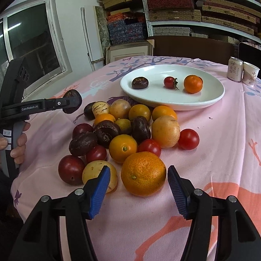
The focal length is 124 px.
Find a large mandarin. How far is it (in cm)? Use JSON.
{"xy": [143, 174], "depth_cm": 10.7}
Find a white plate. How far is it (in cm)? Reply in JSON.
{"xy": [208, 96], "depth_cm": 23.9}
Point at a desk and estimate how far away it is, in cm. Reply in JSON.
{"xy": [229, 140], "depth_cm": 15.8}
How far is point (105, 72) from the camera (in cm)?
49.3
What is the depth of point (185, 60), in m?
0.50
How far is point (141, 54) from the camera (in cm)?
112.9
